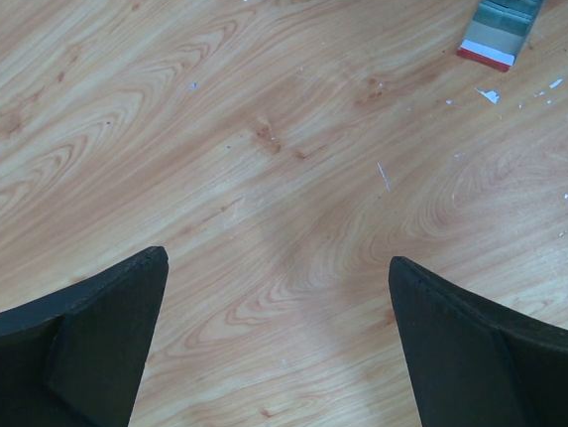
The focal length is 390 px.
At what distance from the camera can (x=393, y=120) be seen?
29.2 centimetres

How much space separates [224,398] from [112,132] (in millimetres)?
249

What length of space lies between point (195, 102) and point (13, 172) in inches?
7.79

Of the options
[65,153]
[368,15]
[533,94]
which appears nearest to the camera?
[533,94]

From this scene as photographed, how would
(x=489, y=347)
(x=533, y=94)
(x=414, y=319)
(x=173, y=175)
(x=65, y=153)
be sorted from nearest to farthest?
(x=489, y=347)
(x=414, y=319)
(x=533, y=94)
(x=173, y=175)
(x=65, y=153)

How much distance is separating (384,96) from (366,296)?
0.15 metres

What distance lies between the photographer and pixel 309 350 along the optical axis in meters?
0.30

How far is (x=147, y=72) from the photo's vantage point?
1.104 ft

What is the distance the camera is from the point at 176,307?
32.7 centimetres

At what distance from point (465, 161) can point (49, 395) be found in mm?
282

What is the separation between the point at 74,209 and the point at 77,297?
0.29 meters

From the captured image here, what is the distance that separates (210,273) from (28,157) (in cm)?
21.4

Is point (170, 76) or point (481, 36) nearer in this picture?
point (481, 36)

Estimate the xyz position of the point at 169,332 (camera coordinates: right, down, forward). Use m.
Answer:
(-0.098, 0.101, 0.328)

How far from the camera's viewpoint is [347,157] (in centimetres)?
29.9

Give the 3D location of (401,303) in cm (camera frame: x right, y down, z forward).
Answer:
(4.1, 3.1, 13.4)

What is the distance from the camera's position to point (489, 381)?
78 millimetres

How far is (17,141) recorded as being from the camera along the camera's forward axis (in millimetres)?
365

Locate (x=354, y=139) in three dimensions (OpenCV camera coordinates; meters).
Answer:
(0.054, -0.057, 0.298)

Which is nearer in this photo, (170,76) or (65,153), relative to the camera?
(170,76)

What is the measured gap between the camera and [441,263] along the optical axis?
0.28m

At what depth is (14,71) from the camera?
1.205 feet

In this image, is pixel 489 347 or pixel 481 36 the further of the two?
pixel 481 36
